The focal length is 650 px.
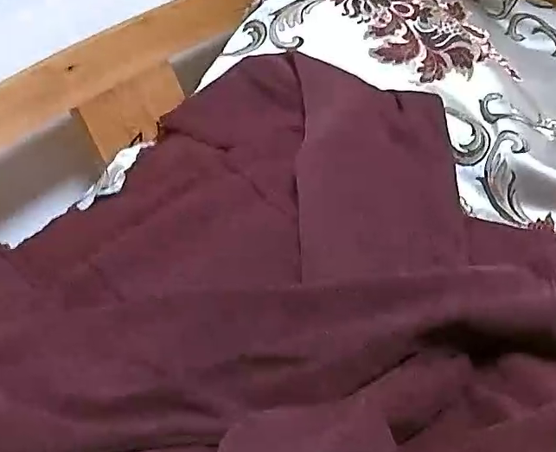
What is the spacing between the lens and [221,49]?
70.2 centimetres

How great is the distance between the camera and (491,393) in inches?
11.82

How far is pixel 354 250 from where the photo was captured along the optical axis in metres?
0.406

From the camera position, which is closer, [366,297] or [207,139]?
[366,297]

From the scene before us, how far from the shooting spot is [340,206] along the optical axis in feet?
1.402

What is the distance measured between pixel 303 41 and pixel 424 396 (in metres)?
0.385

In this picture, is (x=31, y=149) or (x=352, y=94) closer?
(x=352, y=94)

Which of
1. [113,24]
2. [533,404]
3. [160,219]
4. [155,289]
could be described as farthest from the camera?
[113,24]

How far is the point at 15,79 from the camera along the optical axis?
1.809 feet

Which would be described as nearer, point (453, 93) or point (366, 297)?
point (366, 297)

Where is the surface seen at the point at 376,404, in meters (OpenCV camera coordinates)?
(0.049, 0.083, 0.301)

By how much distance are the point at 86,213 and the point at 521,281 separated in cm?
35.9

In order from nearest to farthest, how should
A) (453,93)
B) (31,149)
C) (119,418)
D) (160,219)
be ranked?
(119,418) → (160,219) → (453,93) → (31,149)

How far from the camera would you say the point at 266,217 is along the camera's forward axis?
44.0 cm

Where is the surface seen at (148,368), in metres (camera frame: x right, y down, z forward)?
(-0.073, 0.080, 0.356)

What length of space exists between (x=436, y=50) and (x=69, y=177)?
0.361 metres

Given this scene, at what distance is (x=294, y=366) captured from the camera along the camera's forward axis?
0.336 m

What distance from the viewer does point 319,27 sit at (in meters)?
0.593

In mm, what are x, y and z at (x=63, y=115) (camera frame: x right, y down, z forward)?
(-196, -111, 589)

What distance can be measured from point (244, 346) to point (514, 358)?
0.148m

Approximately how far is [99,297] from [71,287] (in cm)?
2.3

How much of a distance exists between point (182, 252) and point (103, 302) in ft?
0.209

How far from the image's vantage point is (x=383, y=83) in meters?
0.535
